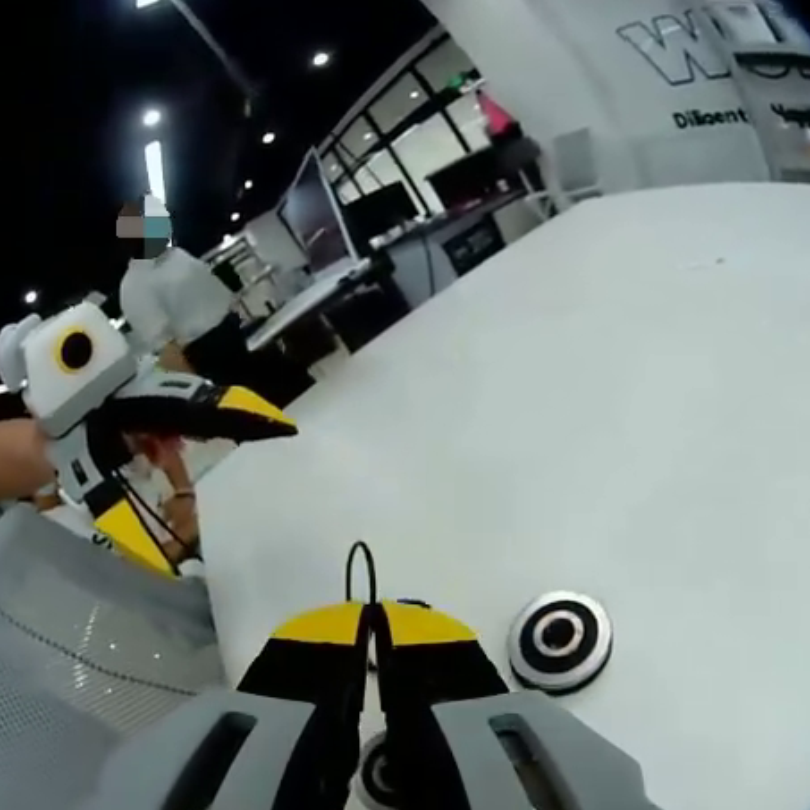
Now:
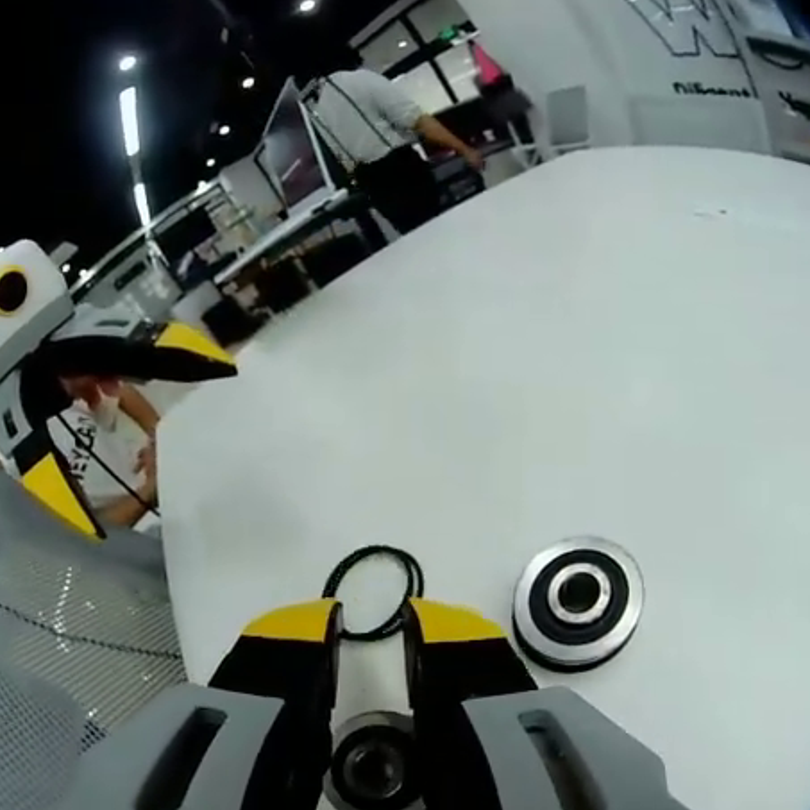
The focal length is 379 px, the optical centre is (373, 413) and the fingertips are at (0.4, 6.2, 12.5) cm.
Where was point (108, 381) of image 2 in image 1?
[170, 438]
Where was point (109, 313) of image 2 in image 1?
[172, 376]
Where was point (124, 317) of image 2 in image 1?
[186, 380]
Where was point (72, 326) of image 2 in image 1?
[135, 385]
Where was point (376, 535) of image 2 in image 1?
[401, 586]
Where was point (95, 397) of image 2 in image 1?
[156, 453]
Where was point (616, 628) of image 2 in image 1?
[588, 659]
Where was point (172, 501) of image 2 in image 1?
[216, 550]
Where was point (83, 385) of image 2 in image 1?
[144, 440]
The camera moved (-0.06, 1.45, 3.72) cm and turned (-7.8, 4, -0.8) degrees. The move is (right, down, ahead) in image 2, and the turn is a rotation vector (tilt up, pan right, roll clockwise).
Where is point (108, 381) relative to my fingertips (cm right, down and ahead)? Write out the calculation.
Same point in image 1: (170, 438)
Lens distortion: too large to triangulate
Depth by eye ≈ 19.6 cm
Right of the camera ≈ -16.7 cm
Down from the camera ≈ -2.0 cm
From the fingertips = (right, down, depth) − fingertips = (-16.7, -2.0, 19.6) − (0.4, 6.2, 12.5) = (-17.1, -8.2, 7.1) cm
Would the fingertips close on that exact spot? no
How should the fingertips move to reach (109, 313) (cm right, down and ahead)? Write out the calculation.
Same point in image 1: (172, 376)
Lens distortion: too large to triangulate
Depth by eye ≈ 18.5 cm
Right of the camera ≈ -16.1 cm
Down from the camera ≈ -6.1 cm
From the fingertips = (right, down, depth) − fingertips = (-16.1, -6.1, 18.5) − (0.4, 6.2, 12.5) = (-16.5, -12.3, 6.0) cm
Would the fingertips close on that exact spot? no
